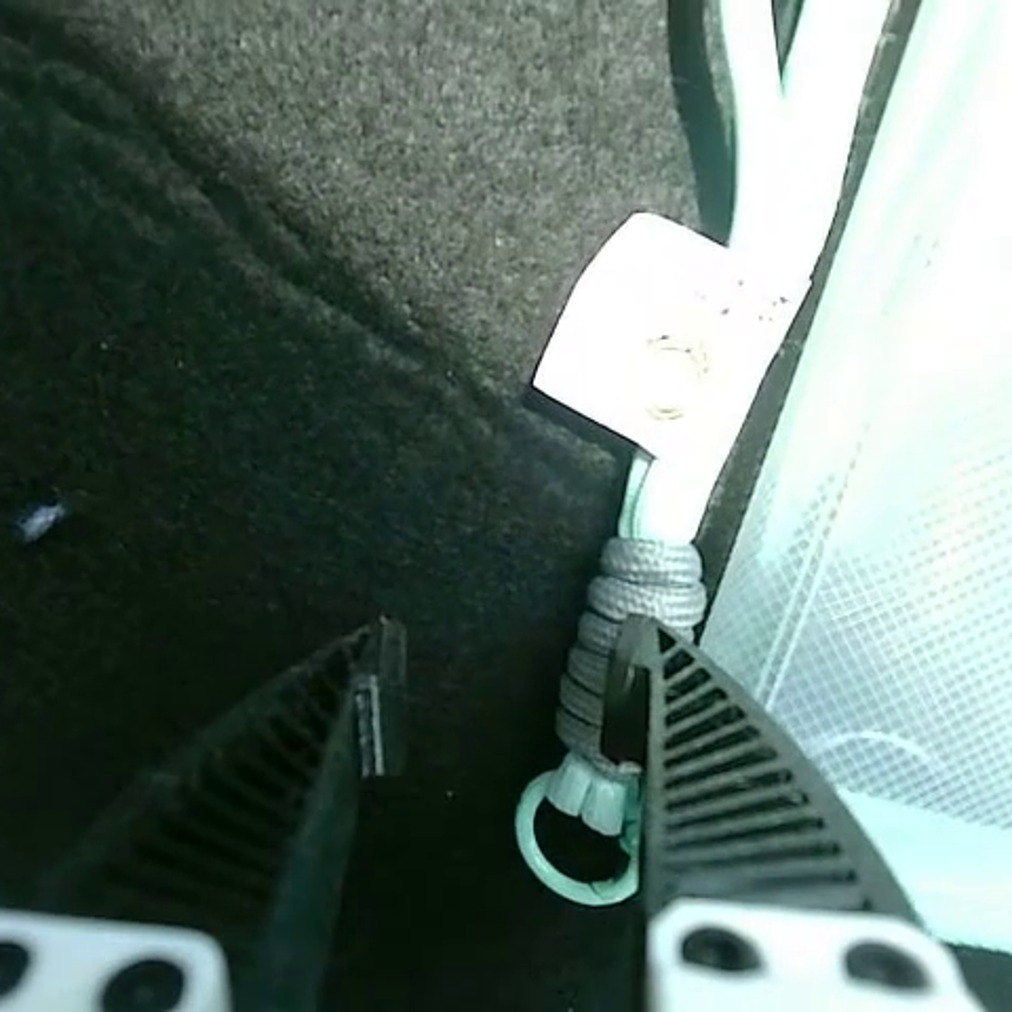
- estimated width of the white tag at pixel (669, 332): 3.1 centimeters
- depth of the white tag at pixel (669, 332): 14.1 centimeters
